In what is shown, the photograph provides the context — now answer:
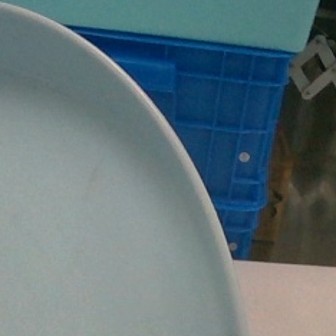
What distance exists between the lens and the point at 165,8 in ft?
1.704

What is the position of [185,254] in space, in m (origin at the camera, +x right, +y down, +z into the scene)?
(0.003, 0.017, 0.111)

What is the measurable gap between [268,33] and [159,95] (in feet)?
0.370

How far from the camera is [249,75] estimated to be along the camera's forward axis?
54.4 cm

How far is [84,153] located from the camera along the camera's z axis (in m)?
0.128

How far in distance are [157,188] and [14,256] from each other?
0.038 meters

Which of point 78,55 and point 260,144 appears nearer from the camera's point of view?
point 78,55

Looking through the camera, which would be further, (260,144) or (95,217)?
(260,144)

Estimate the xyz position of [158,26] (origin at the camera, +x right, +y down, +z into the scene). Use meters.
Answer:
(-0.008, -0.124, 0.527)

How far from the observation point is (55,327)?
12.1 centimetres

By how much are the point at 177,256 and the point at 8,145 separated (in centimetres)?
5.2

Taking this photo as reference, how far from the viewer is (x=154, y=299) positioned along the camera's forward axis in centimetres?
11.3

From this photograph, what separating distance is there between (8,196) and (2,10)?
41 mm

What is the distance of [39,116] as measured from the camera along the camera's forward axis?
0.441 ft

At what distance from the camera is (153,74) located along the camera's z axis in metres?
0.536

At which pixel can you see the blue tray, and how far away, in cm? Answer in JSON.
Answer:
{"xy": [220, 118], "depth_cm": 56.6}

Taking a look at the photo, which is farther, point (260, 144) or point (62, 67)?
point (260, 144)

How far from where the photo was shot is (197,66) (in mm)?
543
